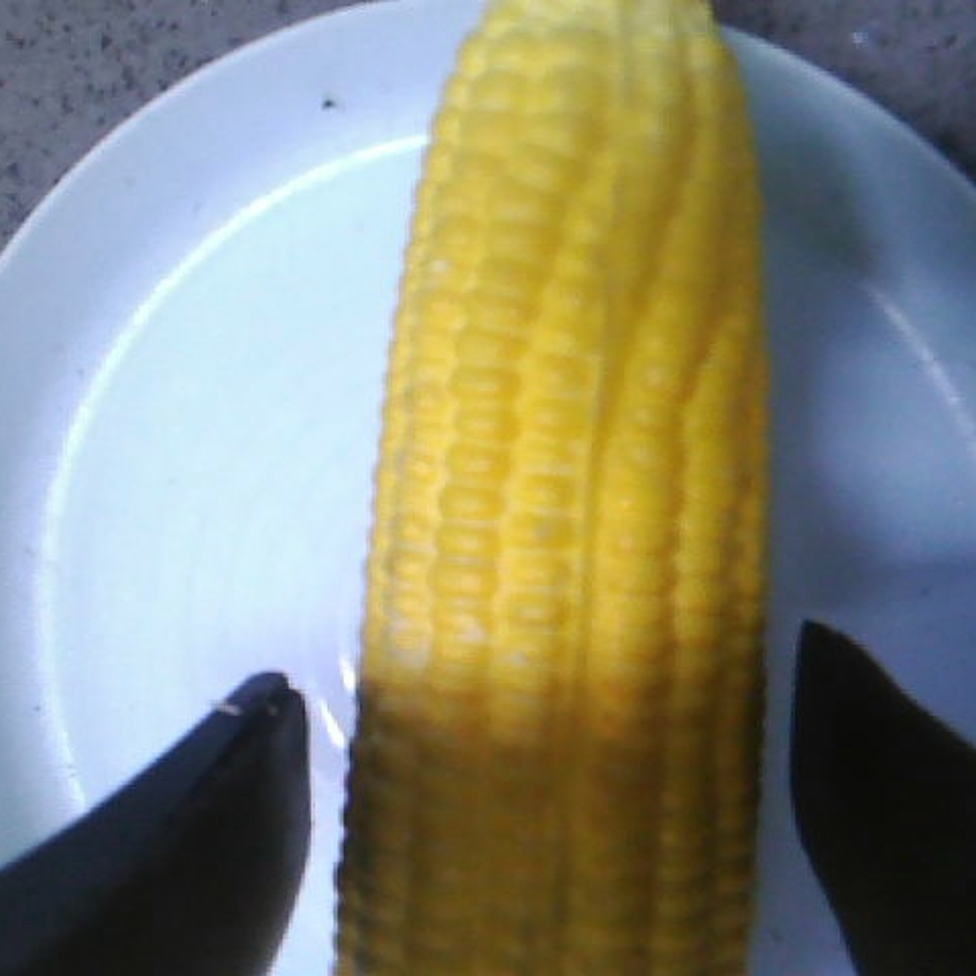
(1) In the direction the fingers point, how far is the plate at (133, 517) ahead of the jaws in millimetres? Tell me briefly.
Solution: 56 mm forward.
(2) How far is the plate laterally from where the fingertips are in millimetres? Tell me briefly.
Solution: Probably 71 mm to the left.
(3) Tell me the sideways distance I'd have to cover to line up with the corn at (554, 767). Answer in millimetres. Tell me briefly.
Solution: It comes to 1 mm to the left.
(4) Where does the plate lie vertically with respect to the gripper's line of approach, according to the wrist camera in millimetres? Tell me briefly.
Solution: Around 3 mm up, I think.
